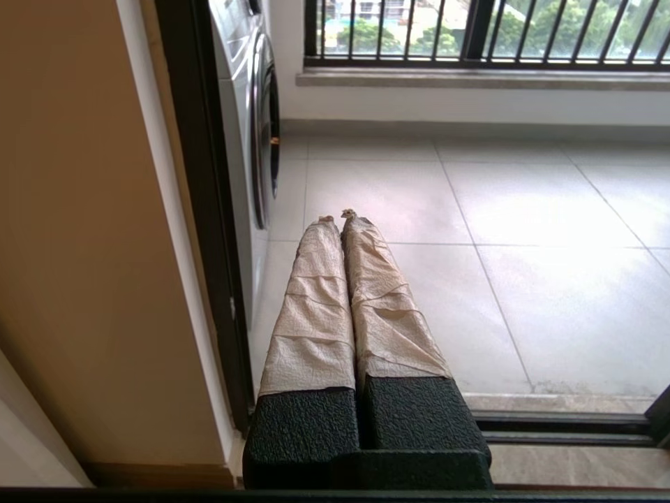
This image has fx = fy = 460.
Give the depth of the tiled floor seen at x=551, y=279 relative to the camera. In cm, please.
approx. 156.2 centimetres
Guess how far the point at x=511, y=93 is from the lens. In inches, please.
approx. 90.5 inches
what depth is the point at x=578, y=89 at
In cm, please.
approx. 226.8 centimetres
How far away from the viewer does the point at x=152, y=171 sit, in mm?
approx. 501 millimetres
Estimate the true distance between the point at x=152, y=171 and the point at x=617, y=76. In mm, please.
approx. 2520 millimetres
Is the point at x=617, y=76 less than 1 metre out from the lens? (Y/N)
N
